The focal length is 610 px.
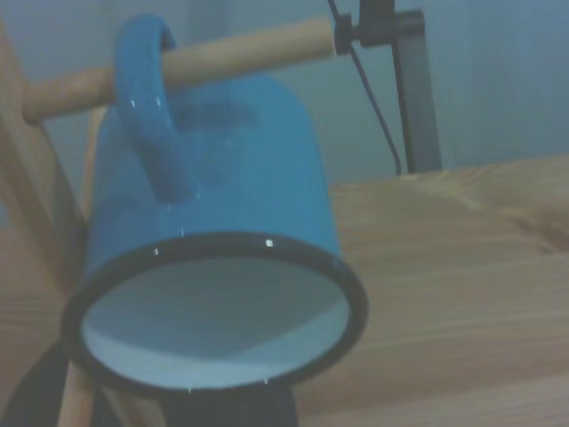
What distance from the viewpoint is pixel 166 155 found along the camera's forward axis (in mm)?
149

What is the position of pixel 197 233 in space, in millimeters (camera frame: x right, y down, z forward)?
(-21, 5, 149)

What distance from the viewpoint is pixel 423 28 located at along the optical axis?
1.636 feet

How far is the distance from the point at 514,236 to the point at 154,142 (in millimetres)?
331

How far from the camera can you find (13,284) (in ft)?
1.293

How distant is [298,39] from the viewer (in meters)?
0.150

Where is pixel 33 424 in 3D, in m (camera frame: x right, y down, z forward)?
(-0.129, 0.109, 0.319)

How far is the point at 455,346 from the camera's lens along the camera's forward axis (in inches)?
14.26

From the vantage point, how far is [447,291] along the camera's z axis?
1.272 feet

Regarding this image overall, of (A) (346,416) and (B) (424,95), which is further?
(B) (424,95)

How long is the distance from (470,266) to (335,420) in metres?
0.139

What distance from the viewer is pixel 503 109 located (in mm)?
794

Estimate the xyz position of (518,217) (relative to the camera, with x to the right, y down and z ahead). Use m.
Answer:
(0.163, 0.003, 0.427)

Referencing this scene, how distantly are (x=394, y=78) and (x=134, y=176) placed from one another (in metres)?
0.588

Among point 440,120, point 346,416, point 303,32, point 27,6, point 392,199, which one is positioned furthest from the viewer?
point 440,120

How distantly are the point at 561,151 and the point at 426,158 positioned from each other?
461 mm

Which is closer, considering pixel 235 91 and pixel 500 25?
pixel 235 91

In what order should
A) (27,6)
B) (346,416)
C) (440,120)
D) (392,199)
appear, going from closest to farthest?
1. (346,416)
2. (392,199)
3. (27,6)
4. (440,120)

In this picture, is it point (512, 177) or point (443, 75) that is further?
point (443, 75)

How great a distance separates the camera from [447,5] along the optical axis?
2.226 ft

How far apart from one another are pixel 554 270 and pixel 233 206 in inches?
12.18

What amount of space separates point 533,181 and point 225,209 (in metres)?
0.355

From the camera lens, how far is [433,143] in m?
0.497
